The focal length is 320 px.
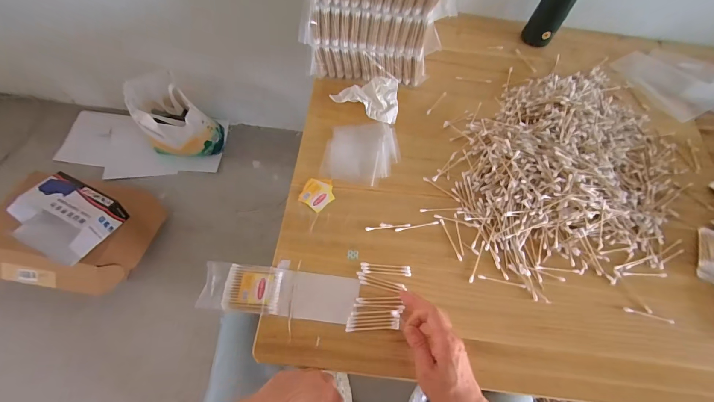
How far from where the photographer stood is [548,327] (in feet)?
1.63

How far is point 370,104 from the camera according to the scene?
63.2 cm

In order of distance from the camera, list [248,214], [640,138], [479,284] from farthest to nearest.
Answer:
[248,214]
[640,138]
[479,284]

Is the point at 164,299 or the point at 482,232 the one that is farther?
the point at 164,299

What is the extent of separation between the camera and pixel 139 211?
1.20 metres

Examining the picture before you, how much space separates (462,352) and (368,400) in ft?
2.22

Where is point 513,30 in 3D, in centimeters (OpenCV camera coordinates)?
(38.2, -41.5, 78.7)

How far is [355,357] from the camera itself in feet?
1.48

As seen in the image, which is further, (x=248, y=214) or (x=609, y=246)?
(x=248, y=214)

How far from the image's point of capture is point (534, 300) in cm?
50.6

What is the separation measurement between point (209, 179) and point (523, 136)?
1.23 metres

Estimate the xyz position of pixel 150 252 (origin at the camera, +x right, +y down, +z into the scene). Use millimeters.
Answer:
(-800, 198, 1256)

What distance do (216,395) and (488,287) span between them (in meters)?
0.43

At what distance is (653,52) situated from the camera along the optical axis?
31.00 inches

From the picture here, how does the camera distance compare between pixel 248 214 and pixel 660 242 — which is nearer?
pixel 660 242

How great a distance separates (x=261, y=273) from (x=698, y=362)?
2.204 feet

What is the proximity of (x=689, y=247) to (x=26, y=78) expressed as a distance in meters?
2.70

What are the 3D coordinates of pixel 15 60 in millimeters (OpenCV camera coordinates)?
(-1729, -707, 1637)

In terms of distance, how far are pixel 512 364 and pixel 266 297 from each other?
0.37m

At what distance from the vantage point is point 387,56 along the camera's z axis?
63.0cm

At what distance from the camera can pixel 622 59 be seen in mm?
789

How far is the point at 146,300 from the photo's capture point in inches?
50.08

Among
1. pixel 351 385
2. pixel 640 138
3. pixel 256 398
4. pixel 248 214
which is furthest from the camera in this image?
pixel 248 214
